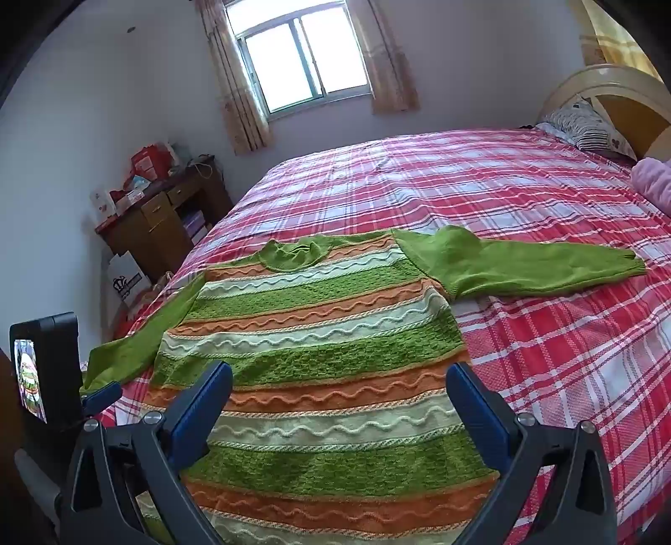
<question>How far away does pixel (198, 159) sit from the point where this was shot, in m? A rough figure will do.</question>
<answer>Around 1.87 m.</answer>
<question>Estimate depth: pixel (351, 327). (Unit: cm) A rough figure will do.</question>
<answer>Around 29 cm.</answer>
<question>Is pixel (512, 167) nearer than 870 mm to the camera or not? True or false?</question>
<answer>True.</answer>
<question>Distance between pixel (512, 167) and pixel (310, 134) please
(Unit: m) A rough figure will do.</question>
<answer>Around 1.83 m.</answer>
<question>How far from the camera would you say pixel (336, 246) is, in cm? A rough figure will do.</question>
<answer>Around 44 cm.</answer>
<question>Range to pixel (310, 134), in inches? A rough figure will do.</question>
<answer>Around 76 in.</answer>
